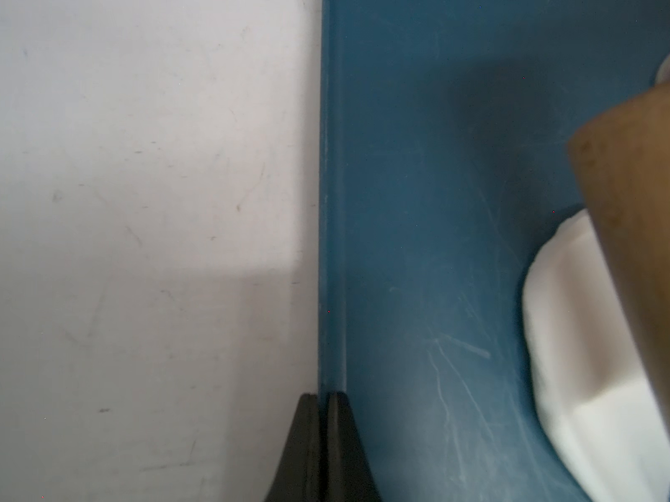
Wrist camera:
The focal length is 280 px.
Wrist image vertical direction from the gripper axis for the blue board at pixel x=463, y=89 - up
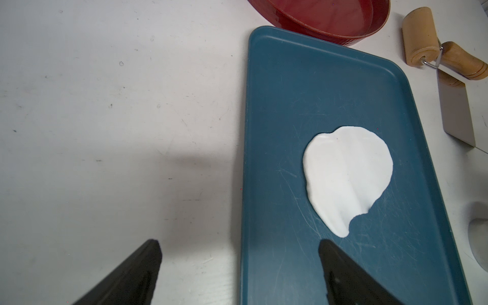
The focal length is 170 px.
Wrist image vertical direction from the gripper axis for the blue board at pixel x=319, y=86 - up
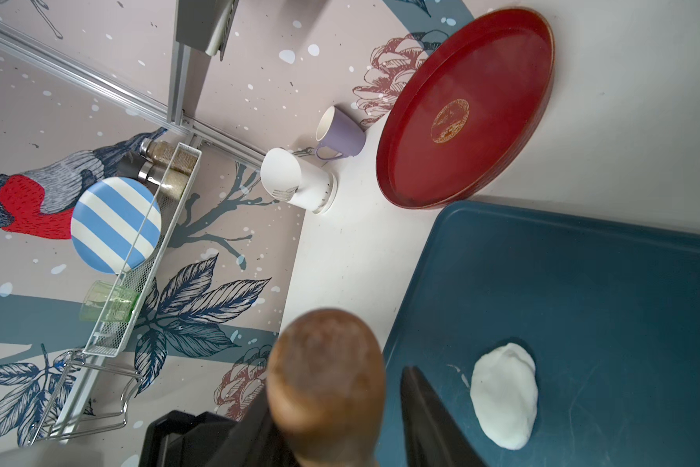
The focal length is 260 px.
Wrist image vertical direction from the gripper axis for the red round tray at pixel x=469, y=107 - up
